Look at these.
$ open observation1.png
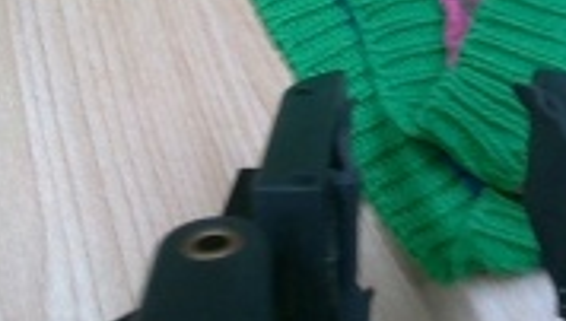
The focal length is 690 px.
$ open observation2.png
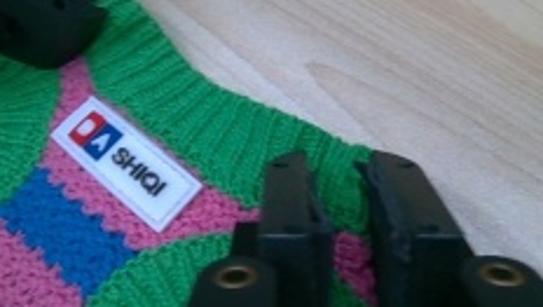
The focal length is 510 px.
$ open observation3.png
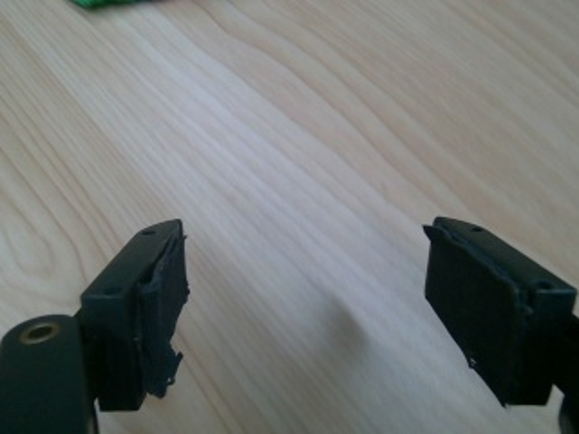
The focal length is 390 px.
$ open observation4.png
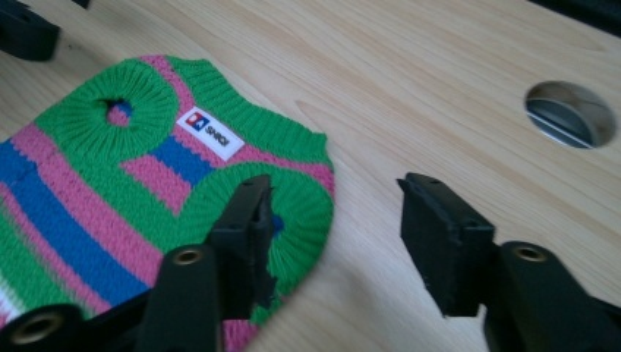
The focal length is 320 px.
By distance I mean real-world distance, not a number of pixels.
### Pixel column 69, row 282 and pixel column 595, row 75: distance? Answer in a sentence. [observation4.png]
I get 307 mm.

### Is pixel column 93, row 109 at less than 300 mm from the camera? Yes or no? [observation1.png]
yes

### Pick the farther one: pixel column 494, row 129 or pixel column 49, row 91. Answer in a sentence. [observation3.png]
Pixel column 494, row 129 is the more distant one.

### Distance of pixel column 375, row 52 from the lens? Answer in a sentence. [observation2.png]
It's 135 mm away.

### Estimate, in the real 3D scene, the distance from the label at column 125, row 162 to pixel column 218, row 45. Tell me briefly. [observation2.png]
Straight line: 53 mm.

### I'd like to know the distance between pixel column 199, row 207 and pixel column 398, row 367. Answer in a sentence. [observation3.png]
That's roughly 84 mm.

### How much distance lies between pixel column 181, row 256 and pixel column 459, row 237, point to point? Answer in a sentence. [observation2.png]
My estimate is 48 mm.

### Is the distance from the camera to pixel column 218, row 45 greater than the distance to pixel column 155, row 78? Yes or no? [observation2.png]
yes

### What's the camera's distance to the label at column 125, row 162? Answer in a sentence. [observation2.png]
The label at column 125, row 162 sits about 101 mm away.

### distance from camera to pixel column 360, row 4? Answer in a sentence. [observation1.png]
It's 135 mm away.

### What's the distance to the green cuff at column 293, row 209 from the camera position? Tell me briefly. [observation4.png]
147 mm, roughly.

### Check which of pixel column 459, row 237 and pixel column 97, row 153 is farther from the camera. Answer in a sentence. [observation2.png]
I'd go with pixel column 97, row 153.

